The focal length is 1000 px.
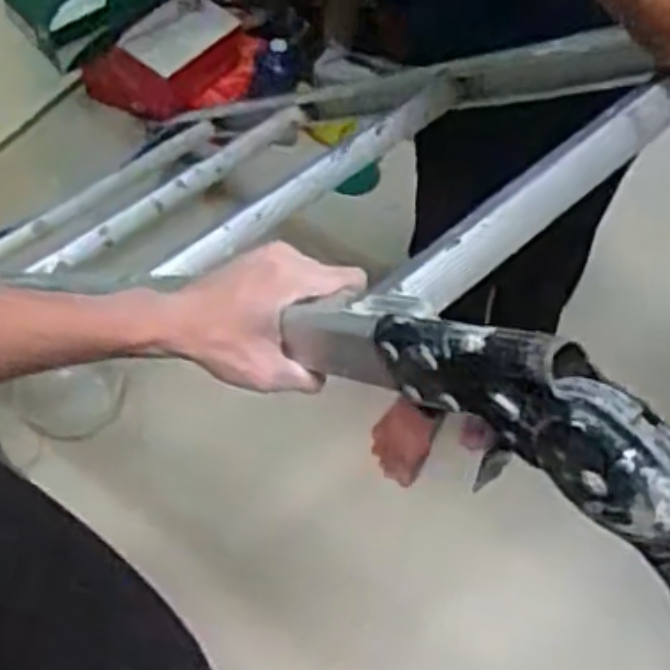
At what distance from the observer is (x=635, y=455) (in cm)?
38.7

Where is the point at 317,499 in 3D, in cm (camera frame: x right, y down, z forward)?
(-2.8, 25.9, 158.0)

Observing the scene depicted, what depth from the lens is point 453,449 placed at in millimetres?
1560

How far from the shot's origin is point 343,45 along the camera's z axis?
1.80m

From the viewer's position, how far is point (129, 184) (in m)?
1.48

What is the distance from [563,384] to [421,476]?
1.18 meters

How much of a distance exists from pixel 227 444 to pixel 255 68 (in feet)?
2.15

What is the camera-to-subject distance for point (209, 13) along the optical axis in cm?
171.9

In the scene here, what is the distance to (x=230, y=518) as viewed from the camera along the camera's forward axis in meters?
1.57

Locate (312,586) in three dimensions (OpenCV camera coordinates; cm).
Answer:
(-3.5, 38.4, 153.2)

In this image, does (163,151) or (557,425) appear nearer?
(557,425)

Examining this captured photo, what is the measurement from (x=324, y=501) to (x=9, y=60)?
40.22 inches

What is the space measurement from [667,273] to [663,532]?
3.363 ft

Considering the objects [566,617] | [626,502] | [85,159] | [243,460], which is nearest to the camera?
[626,502]

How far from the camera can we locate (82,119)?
6.046 feet

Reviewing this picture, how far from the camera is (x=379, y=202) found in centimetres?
181.2

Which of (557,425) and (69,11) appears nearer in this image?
(557,425)

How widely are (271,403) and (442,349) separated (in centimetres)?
117.1

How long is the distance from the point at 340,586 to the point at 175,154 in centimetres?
70.8

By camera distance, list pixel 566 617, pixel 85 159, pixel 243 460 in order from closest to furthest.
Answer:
1. pixel 566 617
2. pixel 243 460
3. pixel 85 159

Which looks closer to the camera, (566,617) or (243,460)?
(566,617)

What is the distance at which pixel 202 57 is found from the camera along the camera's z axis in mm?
1697

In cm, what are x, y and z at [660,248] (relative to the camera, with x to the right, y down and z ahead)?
(43.0, -11.4, 132.9)
